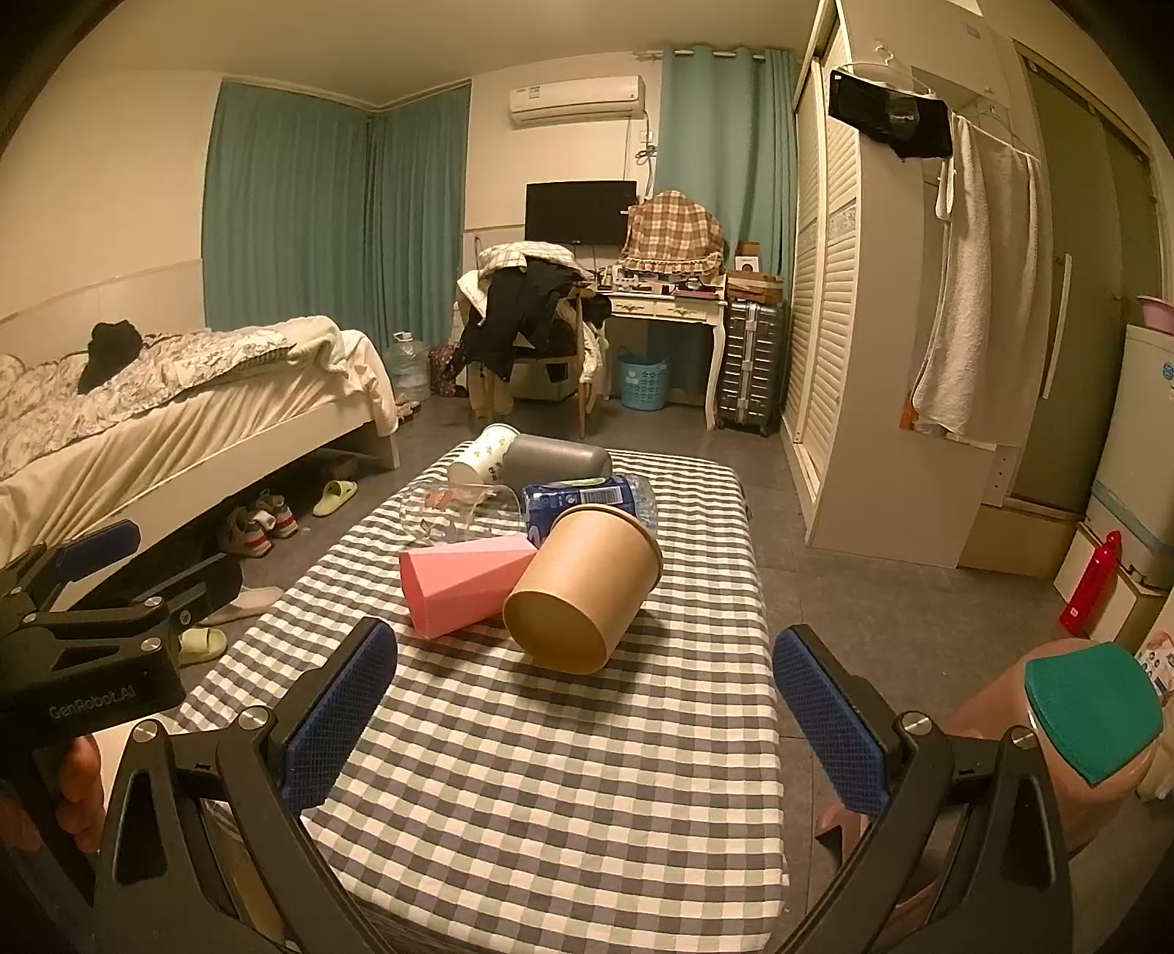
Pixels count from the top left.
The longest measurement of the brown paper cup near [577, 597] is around 11.9 centimetres.
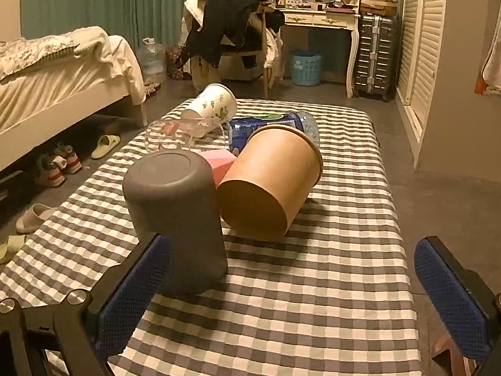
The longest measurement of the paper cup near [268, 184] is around 11.8 centimetres.
